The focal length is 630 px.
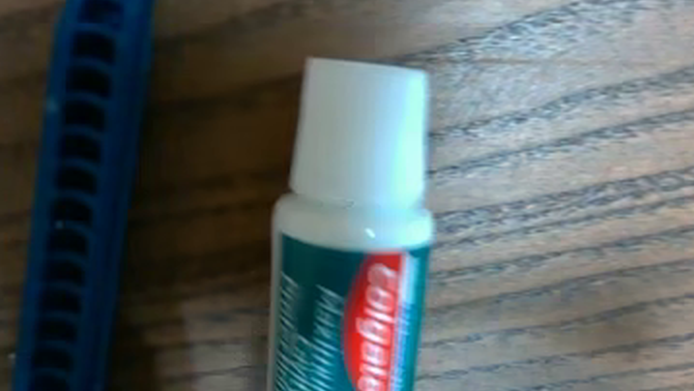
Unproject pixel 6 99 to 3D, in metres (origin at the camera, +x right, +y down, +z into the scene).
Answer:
(-0.049, -0.014, 0.101)

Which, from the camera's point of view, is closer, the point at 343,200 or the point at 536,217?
the point at 343,200

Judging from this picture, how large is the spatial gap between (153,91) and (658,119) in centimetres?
8.0

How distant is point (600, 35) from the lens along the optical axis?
0.097 m

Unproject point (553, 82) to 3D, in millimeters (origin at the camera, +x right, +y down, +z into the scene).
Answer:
(33, -18, 99)

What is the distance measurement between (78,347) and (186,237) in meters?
0.022

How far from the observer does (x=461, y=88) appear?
0.099 meters

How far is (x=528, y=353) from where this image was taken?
107 mm

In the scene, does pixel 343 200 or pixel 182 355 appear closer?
pixel 343 200

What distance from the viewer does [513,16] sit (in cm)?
9.7

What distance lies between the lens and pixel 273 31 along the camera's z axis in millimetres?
99

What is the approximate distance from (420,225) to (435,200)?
0.065ft

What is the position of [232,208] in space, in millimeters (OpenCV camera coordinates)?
(-18, 2, 104)

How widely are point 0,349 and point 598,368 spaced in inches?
3.99

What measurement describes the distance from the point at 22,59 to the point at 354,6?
49 mm

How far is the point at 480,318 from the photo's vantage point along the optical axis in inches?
4.19

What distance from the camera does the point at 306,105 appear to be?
8.8 centimetres

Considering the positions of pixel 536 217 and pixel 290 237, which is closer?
pixel 290 237

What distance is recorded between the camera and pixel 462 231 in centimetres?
10.4

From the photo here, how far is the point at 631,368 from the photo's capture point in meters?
0.108
